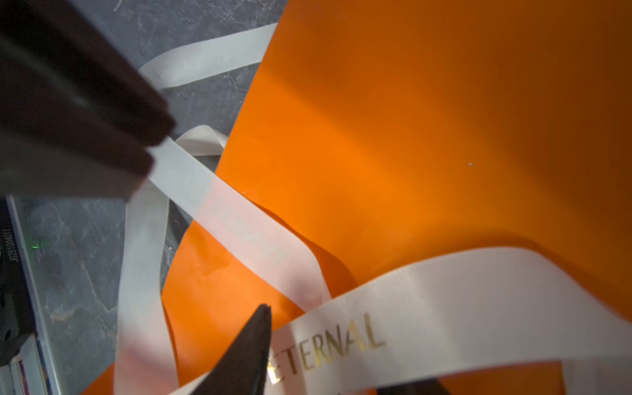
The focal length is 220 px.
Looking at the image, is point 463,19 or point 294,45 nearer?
point 463,19

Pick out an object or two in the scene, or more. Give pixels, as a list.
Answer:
- cream printed fabric ribbon (478, 280)

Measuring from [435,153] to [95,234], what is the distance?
10.91 inches

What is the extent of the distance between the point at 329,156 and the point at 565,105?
3.33 inches

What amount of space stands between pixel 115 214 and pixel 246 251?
0.547ft

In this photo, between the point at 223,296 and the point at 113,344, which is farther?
the point at 113,344

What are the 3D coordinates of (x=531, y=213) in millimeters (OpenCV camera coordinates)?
(73, 7, 76)

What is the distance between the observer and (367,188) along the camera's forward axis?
97mm

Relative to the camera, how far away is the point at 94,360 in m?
0.177

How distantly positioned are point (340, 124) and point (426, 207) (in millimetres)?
51

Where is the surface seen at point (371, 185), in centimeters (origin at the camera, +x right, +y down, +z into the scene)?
(2.3, -0.2, 9.7)

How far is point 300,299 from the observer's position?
9.9 centimetres

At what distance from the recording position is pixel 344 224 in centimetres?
9.8

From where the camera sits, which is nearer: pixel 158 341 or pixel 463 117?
pixel 463 117

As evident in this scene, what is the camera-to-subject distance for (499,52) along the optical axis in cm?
8.3

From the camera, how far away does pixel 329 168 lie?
0.104 m

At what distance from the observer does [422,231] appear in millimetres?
87

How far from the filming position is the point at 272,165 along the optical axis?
113 millimetres
